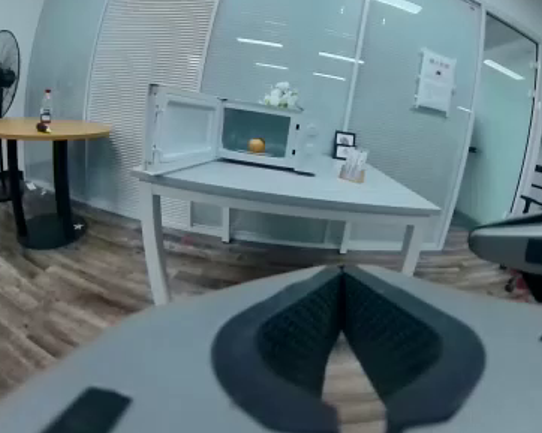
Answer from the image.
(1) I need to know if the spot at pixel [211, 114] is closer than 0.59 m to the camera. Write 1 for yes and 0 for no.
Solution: 0
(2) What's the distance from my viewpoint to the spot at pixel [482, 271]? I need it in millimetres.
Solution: 1373 mm
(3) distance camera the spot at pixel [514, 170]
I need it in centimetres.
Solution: 142.2 cm
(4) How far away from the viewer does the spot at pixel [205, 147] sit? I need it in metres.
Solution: 0.854 m
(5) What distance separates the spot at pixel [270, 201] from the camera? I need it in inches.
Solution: 26.1 in
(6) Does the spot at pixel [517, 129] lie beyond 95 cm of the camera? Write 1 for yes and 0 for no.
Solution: 1
